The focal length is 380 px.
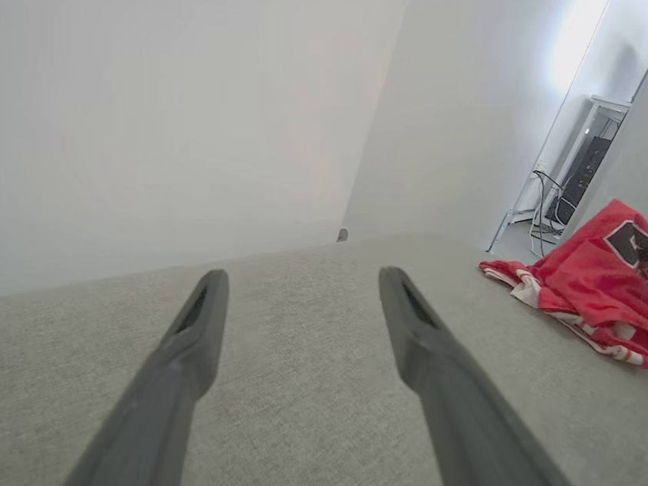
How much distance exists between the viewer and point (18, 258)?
0.340 metres

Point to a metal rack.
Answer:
(573,179)

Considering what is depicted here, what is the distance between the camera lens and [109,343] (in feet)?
0.698

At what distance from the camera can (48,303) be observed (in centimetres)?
22.9

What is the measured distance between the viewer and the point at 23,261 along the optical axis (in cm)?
34.4

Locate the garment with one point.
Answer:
(593,295)

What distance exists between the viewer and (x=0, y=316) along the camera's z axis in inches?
8.30

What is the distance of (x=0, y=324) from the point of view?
206 mm
